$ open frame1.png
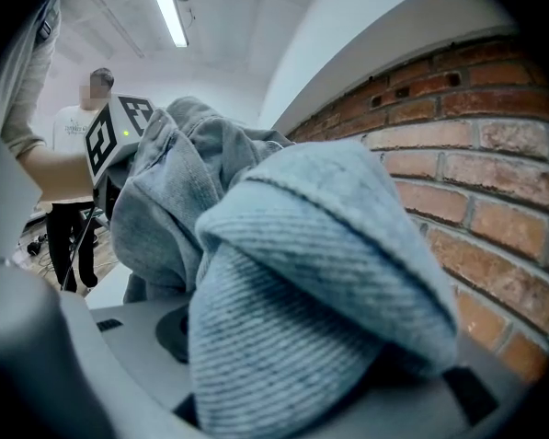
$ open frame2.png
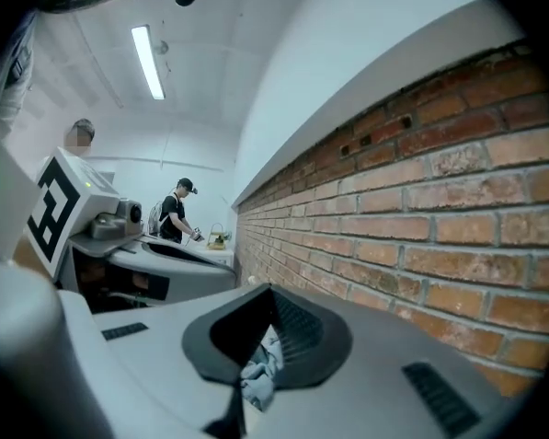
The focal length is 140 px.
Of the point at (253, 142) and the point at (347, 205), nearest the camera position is the point at (347, 205).
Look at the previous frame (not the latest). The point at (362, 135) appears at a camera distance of 28.4 cm.
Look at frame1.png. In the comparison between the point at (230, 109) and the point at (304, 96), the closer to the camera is the point at (304, 96).
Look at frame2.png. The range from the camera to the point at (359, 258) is 31.2 cm.
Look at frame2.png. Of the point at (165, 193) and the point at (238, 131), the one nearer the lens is the point at (165, 193).
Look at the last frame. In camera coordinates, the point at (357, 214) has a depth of 33.3 cm.
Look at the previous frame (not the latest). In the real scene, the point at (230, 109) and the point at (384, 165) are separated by 282.7 cm, point to point.
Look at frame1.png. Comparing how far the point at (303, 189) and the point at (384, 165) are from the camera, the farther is the point at (384, 165).
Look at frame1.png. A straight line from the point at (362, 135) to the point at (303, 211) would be 37.0 cm long.
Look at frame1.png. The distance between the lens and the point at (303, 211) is 6.1 cm.
